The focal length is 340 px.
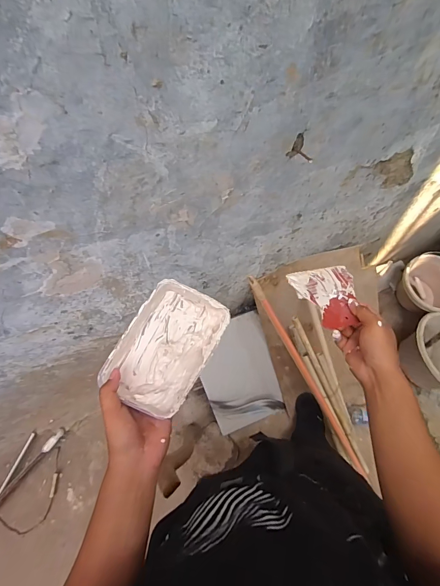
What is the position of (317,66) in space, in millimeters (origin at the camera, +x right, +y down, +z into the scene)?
(127, -295, 413)

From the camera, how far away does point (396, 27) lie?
1.338 feet

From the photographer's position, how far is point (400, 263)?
5.051ft

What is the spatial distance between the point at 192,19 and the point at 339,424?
1.213m

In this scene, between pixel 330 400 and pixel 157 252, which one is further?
pixel 330 400

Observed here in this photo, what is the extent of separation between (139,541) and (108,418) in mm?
141

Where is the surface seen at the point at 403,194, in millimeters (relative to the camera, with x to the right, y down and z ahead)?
(522, -281, 916)

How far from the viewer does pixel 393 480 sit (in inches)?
16.31

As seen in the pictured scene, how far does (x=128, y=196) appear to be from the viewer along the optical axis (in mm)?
493

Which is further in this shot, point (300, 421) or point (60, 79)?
point (300, 421)

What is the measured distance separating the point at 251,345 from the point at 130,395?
766 mm

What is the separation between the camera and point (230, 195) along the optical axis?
0.587 m

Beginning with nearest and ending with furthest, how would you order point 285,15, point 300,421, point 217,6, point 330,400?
point 217,6 → point 285,15 → point 330,400 → point 300,421

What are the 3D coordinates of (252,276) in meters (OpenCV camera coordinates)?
(0.093, -0.050, 0.938)

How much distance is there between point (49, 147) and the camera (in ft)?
1.234

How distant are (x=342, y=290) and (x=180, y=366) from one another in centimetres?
28.4

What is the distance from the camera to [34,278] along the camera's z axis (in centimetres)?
57.6

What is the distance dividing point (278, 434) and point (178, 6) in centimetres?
142.3

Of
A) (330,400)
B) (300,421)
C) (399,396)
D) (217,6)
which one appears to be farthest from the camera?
(300,421)

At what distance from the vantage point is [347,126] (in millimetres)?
547

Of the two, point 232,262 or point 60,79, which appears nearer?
point 60,79

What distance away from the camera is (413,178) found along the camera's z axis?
85.3cm

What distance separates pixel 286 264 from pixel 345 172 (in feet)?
1.129
